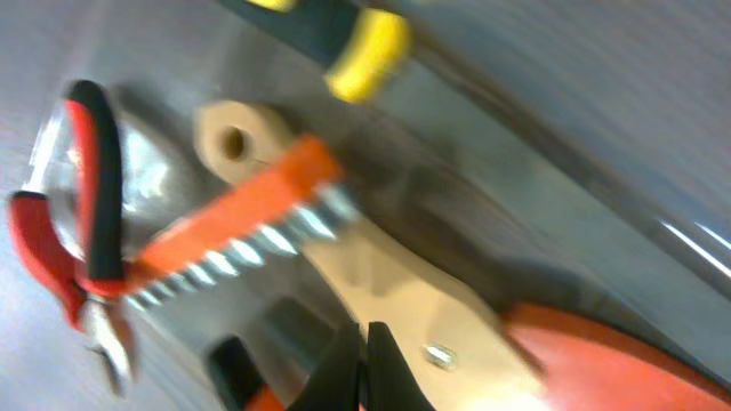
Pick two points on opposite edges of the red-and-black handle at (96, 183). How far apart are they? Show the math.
Actual size ≈ 7.7 cm
Edges: (90, 82), (104, 296)
Size in the image = sqrt((104 - 90)^2 + (296 - 82)^2) = 214 px
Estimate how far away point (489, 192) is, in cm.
11.4
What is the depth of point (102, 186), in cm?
12.5
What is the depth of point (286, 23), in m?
0.102
